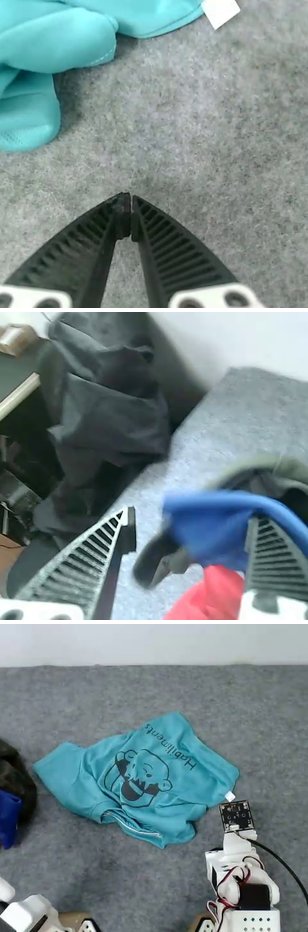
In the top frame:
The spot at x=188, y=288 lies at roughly 78 millimeters from the camera.
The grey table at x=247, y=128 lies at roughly 146 millimeters from the camera.
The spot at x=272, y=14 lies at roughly 152 millimeters from the camera.
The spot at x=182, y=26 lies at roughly 149 millimeters from the camera.
